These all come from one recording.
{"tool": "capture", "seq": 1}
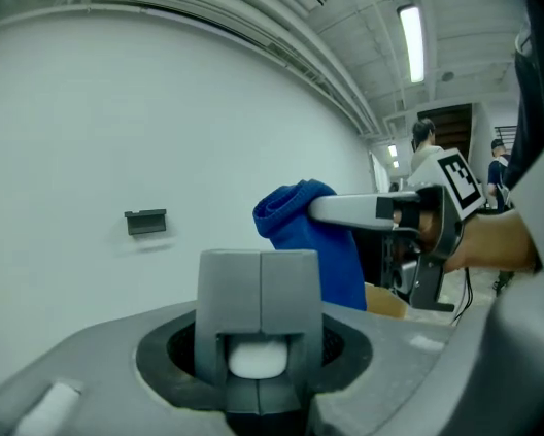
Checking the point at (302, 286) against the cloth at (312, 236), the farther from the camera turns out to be the cloth at (312, 236).
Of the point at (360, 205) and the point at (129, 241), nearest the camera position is the point at (360, 205).
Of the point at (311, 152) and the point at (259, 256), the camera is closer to the point at (259, 256).
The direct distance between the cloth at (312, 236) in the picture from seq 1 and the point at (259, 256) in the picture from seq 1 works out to 8.8 cm.
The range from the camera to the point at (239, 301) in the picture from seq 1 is 6.3 cm.
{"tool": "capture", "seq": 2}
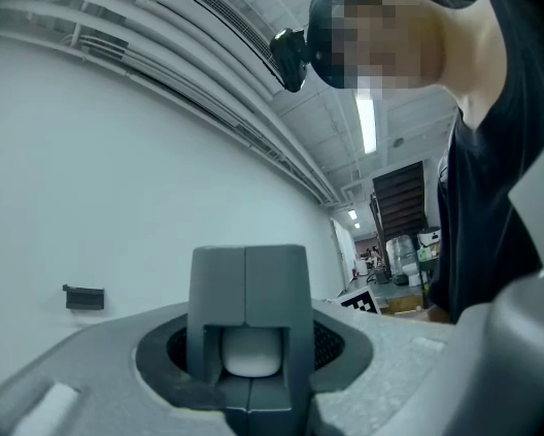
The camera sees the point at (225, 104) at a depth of 120.2 cm.
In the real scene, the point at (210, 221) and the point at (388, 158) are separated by 333.7 cm, point to point.
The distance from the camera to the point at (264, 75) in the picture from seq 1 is 112.0 cm.
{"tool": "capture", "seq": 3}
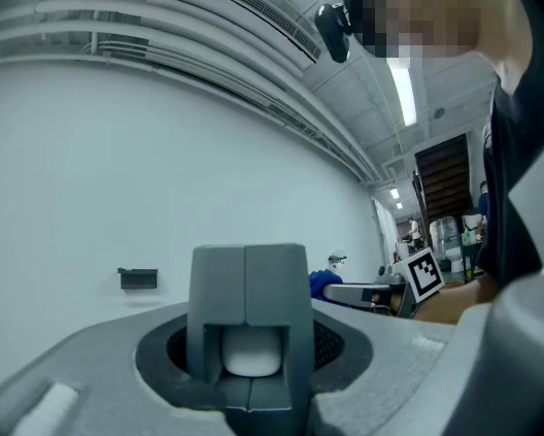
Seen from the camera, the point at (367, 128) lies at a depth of 208.7 cm.
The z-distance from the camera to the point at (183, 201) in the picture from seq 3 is 78.2 cm.
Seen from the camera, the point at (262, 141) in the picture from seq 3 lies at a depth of 137.9 cm.
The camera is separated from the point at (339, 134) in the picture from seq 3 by 203.8 cm.
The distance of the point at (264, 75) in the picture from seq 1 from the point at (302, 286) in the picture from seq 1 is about 168.6 cm.
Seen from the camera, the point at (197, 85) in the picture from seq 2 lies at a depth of 96.8 cm.
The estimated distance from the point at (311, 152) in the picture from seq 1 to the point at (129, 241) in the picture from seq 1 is 165.1 cm.
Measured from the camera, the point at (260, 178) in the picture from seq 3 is 122.6 cm away.
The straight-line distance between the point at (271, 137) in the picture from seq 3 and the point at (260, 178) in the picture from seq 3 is 58.4 cm.
